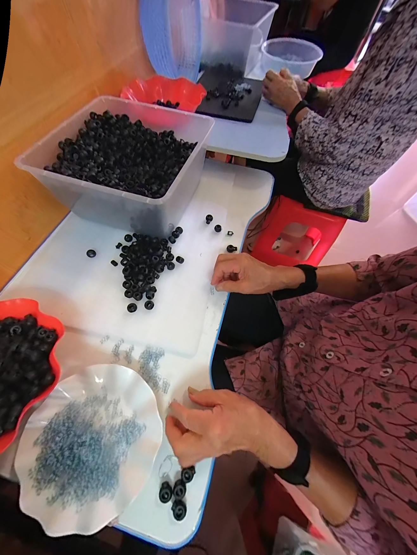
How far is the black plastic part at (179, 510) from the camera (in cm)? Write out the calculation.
Edge pixels: (178, 498), (178, 521)
True size ≈ 3.0 cm
Size in the image = 521 − 498 = 23 px
Focal length ≈ 200 px
Depth = focal length × true size ÷ size in the image = 200 × 3.0 ÷ 23 = 26.1 cm
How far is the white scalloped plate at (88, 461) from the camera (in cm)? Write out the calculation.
Edge pixels: (87, 366), (87, 536)
True size ≈ 24.5 cm
Size in the image = 536 − 366 = 170 px
Depth = focal length × true size ÷ size in the image = 200 × 24.5 ÷ 170 = 28.8 cm
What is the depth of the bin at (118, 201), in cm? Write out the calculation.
Edge pixels: (17, 157), (192, 197)
True size ≈ 42.4 cm
Size in the image = √((192 − 17)² + (197 − 157)²) = 180 px
Depth = focal length × true size ÷ size in the image = 200 × 42.4 ÷ 180 = 47.1 cm
